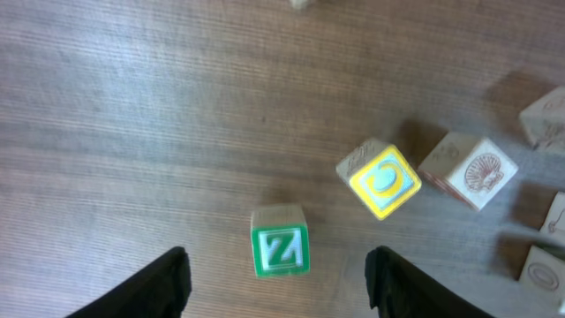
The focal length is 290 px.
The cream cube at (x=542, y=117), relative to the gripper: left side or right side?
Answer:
Right
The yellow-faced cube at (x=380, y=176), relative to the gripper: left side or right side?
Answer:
Right
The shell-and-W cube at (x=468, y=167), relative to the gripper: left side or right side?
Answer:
Right
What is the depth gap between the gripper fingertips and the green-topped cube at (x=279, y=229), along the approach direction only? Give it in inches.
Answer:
Approximately 1.9 in
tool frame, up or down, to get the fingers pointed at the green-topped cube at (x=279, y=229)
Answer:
Down
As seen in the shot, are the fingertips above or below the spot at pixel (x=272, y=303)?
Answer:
Above
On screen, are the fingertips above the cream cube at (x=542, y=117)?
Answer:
No
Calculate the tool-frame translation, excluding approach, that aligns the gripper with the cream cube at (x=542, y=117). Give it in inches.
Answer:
Right 5.9 in; up 0.9 in
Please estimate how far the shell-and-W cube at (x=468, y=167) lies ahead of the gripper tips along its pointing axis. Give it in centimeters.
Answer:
Approximately 6.4 cm
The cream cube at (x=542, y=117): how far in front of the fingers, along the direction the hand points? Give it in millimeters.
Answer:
Approximately 87 mm
